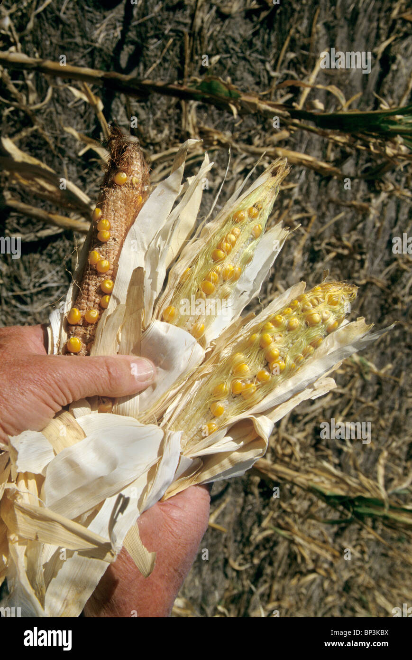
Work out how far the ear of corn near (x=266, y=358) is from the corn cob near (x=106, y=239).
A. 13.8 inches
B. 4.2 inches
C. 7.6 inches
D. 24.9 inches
B. 4.2 inches
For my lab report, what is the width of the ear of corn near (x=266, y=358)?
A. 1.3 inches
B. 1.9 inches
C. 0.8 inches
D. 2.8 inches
A. 1.3 inches
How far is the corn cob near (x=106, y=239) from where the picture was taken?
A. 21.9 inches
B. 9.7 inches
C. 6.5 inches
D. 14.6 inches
B. 9.7 inches
